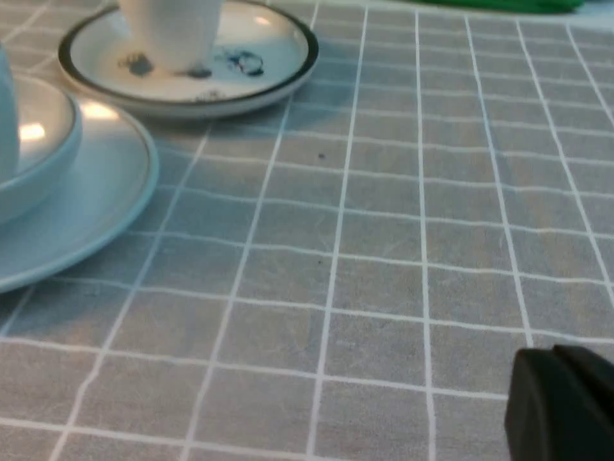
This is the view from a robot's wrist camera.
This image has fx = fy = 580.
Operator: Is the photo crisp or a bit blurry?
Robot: The photo is a bit soft and blurry, especially toward the back.
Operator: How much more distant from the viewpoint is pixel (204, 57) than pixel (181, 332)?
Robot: 167 millimeters.
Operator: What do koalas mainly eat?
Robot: Koalas mainly eat eucalyptus leaves.
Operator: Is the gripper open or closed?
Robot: Can't tell; too little shows
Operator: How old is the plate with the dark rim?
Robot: Can't tell from a photo
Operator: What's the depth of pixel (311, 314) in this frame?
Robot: 277 millimeters.
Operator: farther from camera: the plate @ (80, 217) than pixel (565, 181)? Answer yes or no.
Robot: No.
